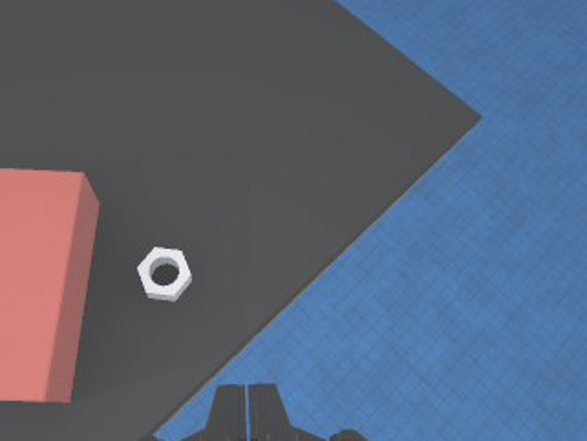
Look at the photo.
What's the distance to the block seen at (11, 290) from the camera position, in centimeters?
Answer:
14.5 centimeters
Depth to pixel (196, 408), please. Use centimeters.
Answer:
79.1 centimeters
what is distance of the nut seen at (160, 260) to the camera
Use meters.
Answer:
0.184 meters
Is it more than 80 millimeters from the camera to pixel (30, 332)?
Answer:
yes
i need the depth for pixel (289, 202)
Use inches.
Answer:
8.4 inches
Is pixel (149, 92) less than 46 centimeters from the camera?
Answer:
yes
